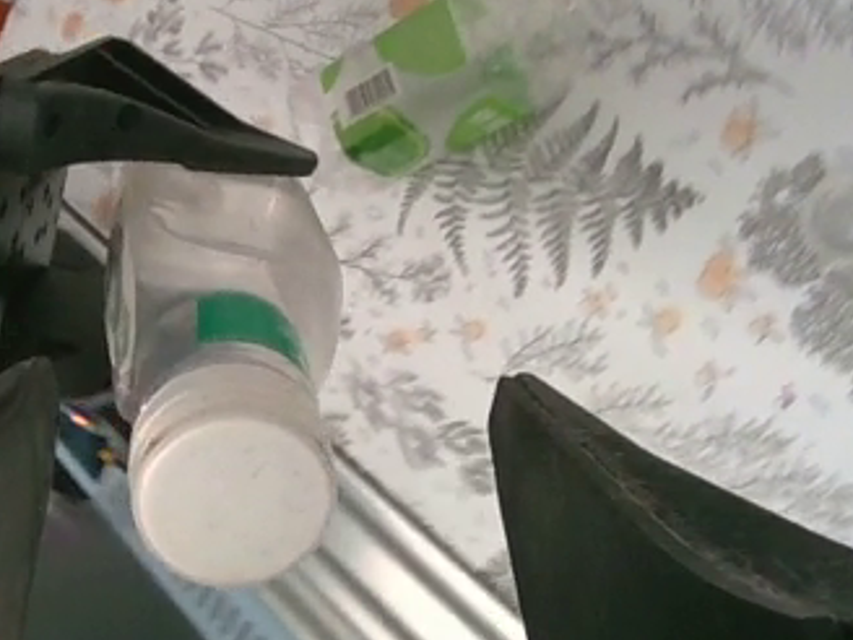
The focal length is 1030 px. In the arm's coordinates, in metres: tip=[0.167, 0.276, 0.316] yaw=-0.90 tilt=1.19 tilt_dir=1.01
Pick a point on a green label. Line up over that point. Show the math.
Green label: at (230, 313)
Where the gripper would land: (815, 432)
Error right in the picture ≈ -0.058 m
Error up in the picture ≈ 0.022 m
Picture right, in the arm's axes = (cos(yaw), sin(yaw)) = (cos(-0.90), sin(-0.90)) = (0.622, -0.783)
Picture up, in the arm's axes = (-sin(yaw), cos(yaw)) = (0.783, 0.622)
Move = error right × picture right + error up × picture up = -0.058 × (0.622, -0.783) + 0.022 × (0.783, 0.622) = (-0.019, 0.059) m
New position = tip + move = (0.167, 0.276) + (-0.019, 0.059) = (0.148, 0.335) m
Distance to move = √((-0.019)² + 0.059²) = 0.062 m
Lined up already (within 0.02 m)? 0.062 ≥ 0.02, so no
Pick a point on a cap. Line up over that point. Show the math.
Cap: at (230, 456)
Where the gripper would land: (815, 432)
Error right in the picture ≈ -0.034 m
Error up in the picture ≈ -0.010 m
Picture right, in the arm's axes = (cos(yaw), sin(yaw)) = (cos(-0.90), sin(-0.90)) = (0.622, -0.783)
Picture up, in the arm's axes = (-sin(yaw), cos(yaw)) = (0.783, 0.622)
Move = error right × picture right + error up × picture up = -0.034 × (0.622, -0.783) + (-0.010) × (0.783, 0.622) = (-0.029, 0.020) m
New position = tip + move = (0.167, 0.276) + (-0.029, 0.020) = (0.138, 0.296) m
Distance to move = √((-0.029)² + 0.020²) = 0.035 m
Lined up already (within 0.02 m)? 0.035 ≥ 0.02, so no
